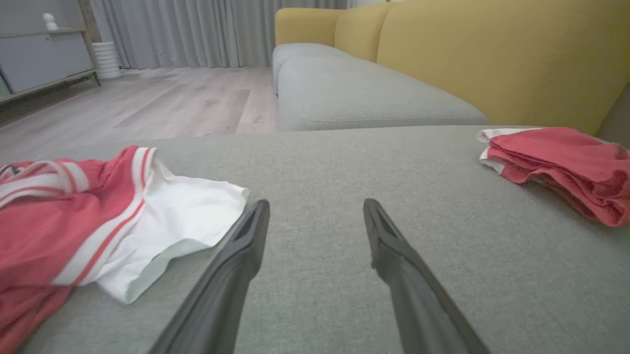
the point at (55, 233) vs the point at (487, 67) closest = the point at (55, 233)
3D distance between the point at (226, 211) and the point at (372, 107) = 50.9 cm
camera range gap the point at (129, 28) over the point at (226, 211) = 267.7 cm
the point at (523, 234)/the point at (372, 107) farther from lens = the point at (372, 107)
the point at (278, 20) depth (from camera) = 239.9 cm
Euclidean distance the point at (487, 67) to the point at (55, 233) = 95.6 cm
